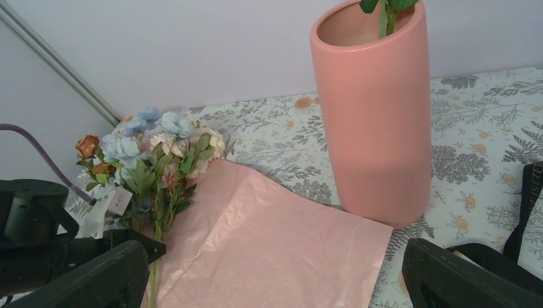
1. Who is nearer to the camera, the surface at (x=388, y=38) or the surface at (x=247, y=68)?
surface at (x=388, y=38)
2. How far is the surface at (x=42, y=128) from me, looking through this camera in cm?
69.9
3. What distance is the surface at (x=170, y=153) from the camera at in cm?
51.9
4. Report the depth value at the surface at (x=510, y=224). Report lengths in cm.
33.3
